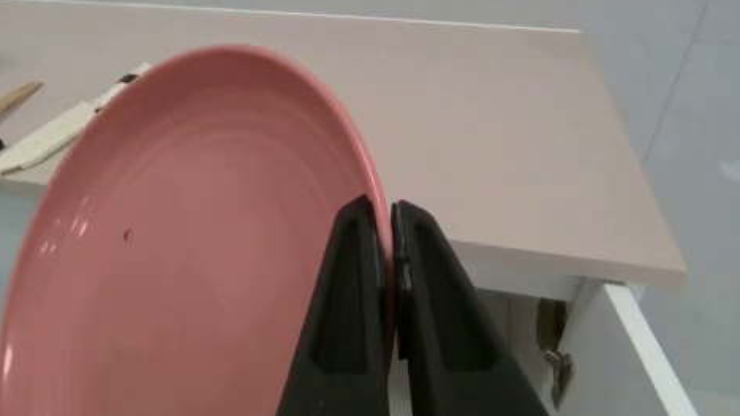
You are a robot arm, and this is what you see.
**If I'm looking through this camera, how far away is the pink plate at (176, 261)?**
It's about 171 mm away.

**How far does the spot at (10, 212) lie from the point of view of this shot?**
Maybe 488 mm.

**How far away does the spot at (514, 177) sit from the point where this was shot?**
About 468 mm.

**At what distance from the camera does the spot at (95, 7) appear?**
Approximately 929 mm.

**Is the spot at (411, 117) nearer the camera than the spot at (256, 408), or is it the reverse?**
The spot at (256, 408) is in front.

